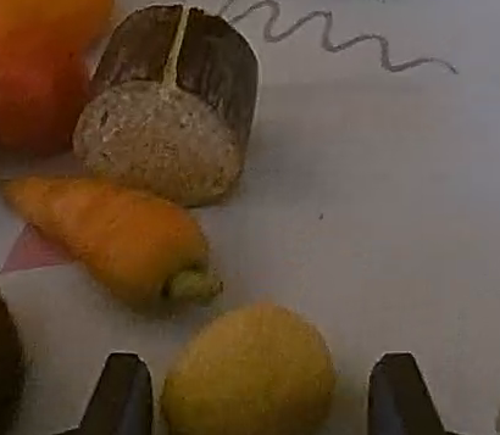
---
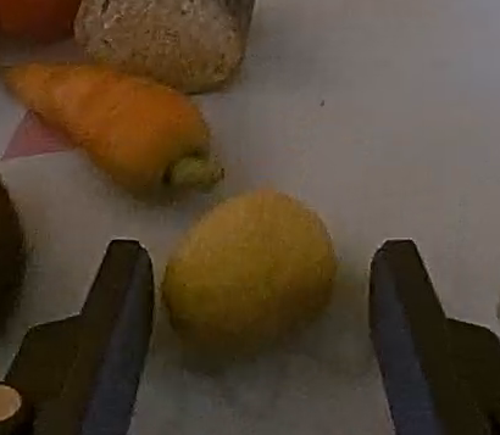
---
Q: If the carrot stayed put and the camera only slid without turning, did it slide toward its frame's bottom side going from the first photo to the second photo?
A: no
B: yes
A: B
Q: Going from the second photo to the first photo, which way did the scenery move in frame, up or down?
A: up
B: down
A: B
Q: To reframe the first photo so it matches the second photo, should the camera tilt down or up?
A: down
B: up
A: A
